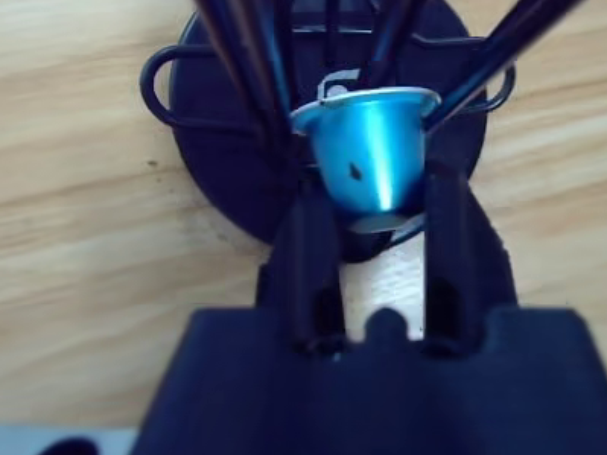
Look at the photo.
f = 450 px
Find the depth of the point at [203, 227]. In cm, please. 16.6
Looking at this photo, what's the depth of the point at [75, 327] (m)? 0.167
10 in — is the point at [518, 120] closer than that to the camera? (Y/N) Y
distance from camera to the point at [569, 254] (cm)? 16.1
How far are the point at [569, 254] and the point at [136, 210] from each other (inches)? 6.3
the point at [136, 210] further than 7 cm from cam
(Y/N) Y
